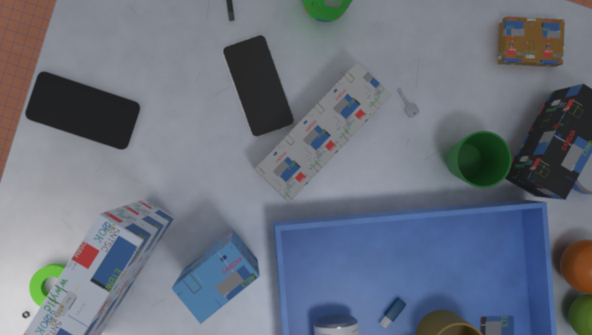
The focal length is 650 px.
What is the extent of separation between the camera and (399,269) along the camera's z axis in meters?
1.013

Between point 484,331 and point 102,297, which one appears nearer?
point 102,297

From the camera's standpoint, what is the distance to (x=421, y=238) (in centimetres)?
101.5

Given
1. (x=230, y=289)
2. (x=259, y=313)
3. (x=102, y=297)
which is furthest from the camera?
(x=259, y=313)

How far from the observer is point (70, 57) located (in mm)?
977

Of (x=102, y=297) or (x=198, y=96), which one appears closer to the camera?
(x=102, y=297)

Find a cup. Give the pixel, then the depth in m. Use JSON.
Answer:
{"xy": [480, 159], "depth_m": 1.021}

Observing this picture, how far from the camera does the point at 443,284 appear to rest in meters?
1.018

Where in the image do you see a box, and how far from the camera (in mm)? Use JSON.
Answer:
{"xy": [322, 132], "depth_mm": 934}

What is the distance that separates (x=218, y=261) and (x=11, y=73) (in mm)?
1212

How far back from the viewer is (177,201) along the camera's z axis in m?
0.989

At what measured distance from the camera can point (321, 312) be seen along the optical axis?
100.3 cm

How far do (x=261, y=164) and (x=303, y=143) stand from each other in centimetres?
6.8

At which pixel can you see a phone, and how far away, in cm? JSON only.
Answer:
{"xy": [258, 85], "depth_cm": 99.0}

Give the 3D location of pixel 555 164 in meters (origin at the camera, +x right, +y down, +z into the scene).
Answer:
(0.371, -0.005, 0.932)

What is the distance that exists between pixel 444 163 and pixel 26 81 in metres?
1.250

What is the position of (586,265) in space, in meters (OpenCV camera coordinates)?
(0.431, 0.146, 0.965)

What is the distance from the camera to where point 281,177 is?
0.929m

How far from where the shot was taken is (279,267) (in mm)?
926

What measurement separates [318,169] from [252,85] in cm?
17.0
